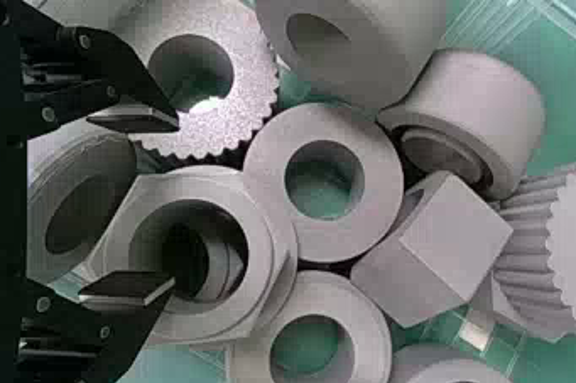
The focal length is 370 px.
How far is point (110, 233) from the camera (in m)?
0.17
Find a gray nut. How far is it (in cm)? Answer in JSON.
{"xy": [421, 272], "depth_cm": 19.1}
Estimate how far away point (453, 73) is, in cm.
20.1
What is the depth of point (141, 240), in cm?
18.1
